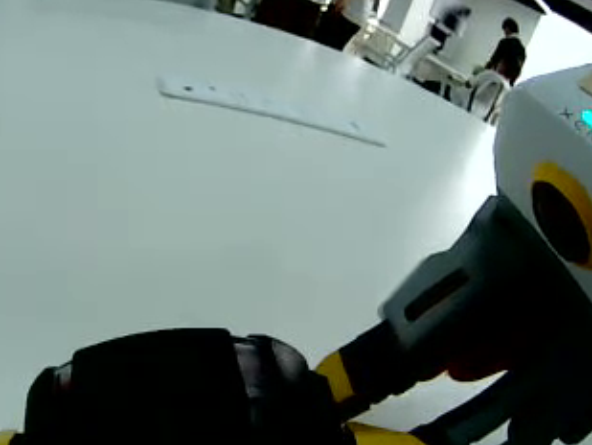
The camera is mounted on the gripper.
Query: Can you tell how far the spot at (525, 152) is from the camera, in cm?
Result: Measured from the camera, the spot at (525, 152) is 9.9 centimetres away.
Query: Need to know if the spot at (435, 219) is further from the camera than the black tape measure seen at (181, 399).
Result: Yep
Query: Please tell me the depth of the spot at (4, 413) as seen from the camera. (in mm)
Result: In camera coordinates, the spot at (4, 413) has a depth of 109 millimetres.
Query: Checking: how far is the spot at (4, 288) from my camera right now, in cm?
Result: The distance between the lens and the spot at (4, 288) is 14.7 centimetres.
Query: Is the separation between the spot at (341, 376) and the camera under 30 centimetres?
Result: Yep
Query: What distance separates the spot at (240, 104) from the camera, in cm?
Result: The spot at (240, 104) is at a depth of 42.8 centimetres.
